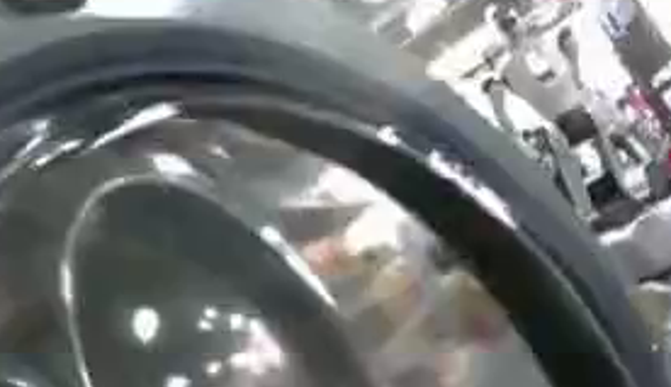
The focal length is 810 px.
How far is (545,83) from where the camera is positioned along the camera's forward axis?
392.9cm

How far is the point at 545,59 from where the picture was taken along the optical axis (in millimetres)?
3946

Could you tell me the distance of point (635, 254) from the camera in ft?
12.477

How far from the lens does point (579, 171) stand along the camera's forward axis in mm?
4123
